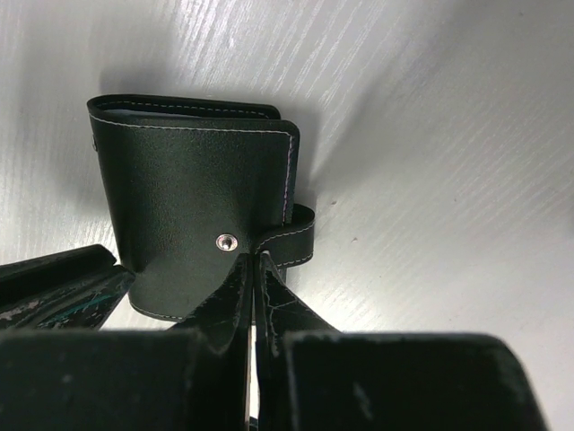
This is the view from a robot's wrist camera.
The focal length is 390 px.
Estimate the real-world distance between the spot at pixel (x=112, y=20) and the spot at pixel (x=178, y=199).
The distance separating the spot at pixel (x=112, y=20) and the spot at pixel (x=178, y=199) is roughly 0.067 meters.
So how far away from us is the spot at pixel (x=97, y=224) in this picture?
Along the camera's viewing axis, the spot at pixel (x=97, y=224) is 0.183 meters out.
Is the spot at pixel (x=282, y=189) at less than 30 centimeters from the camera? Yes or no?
Yes
